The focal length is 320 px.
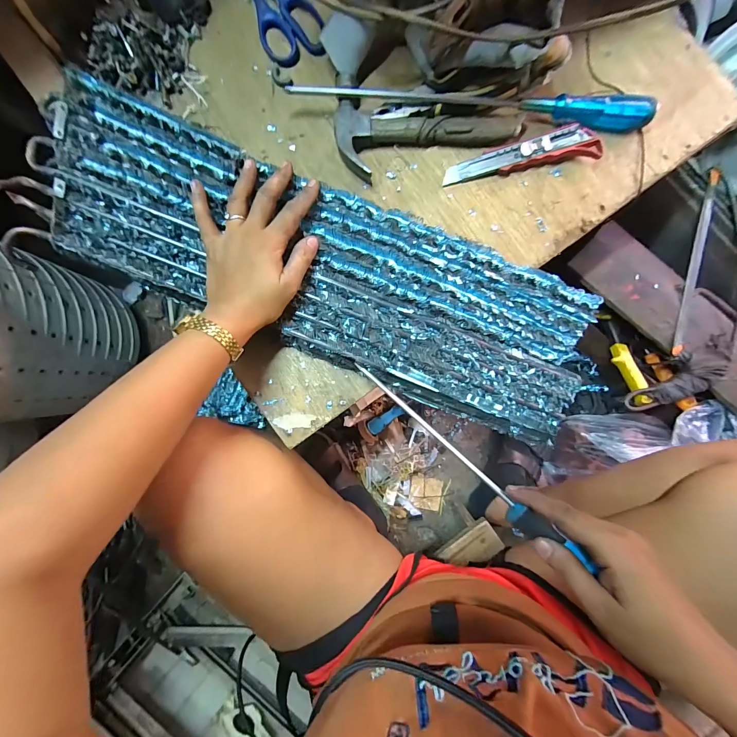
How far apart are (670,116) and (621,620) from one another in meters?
0.494

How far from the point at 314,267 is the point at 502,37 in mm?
275

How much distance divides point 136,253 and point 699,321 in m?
0.769

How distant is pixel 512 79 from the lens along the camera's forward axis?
334 millimetres

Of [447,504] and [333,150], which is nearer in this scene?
[333,150]

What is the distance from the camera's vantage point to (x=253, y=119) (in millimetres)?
367

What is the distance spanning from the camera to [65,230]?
0.317 meters

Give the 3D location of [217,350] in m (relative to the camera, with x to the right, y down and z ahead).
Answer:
(-0.129, -0.016, 0.274)

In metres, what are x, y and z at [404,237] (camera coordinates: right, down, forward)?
(0.036, -0.132, 0.323)

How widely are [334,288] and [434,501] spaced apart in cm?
54.0

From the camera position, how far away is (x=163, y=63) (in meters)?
0.356

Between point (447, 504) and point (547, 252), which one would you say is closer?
point (547, 252)

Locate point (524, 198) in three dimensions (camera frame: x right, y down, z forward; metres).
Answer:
(0.175, -0.192, 0.360)

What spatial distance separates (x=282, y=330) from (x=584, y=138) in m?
0.384

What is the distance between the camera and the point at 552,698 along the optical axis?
182mm

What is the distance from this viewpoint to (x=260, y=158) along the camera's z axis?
1.199 feet

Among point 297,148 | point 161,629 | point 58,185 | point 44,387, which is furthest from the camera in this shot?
point 161,629

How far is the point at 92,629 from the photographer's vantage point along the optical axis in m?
0.645

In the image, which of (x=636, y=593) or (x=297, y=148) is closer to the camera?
(x=636, y=593)

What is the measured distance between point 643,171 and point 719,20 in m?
0.259

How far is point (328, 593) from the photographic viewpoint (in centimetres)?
33.0

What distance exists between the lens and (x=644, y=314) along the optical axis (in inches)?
19.47

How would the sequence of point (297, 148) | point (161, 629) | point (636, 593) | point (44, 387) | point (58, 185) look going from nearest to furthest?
point (636, 593) < point (58, 185) < point (297, 148) < point (44, 387) < point (161, 629)
